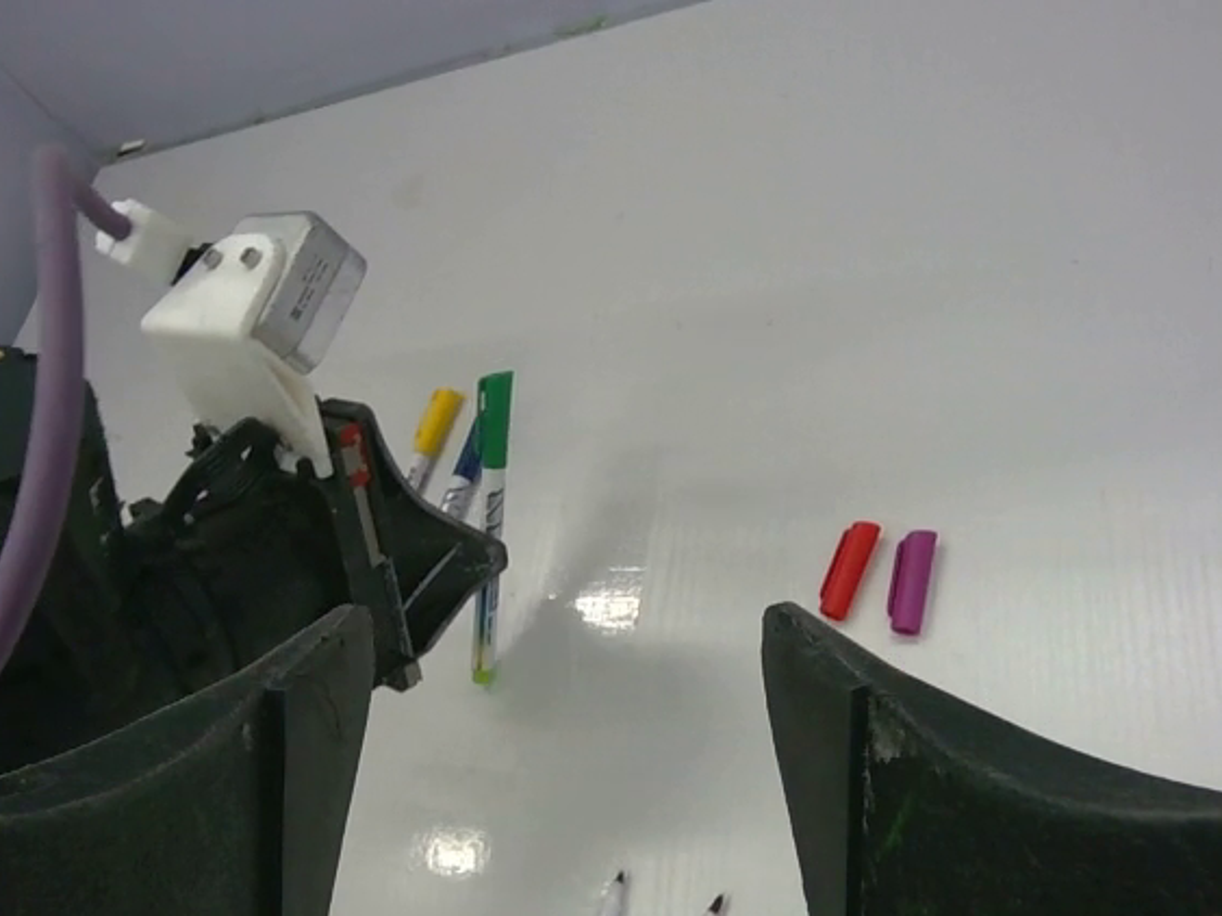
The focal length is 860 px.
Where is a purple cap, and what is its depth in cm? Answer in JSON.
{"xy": [908, 598], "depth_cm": 33.0}
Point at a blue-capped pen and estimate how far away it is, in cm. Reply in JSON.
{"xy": [459, 493], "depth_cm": 44.1}
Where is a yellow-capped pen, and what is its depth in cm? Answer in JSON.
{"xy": [435, 428], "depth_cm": 46.4}
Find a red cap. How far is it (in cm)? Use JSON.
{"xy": [858, 541], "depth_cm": 34.6}
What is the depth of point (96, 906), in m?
0.064
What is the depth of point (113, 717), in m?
0.215
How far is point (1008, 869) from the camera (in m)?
0.066
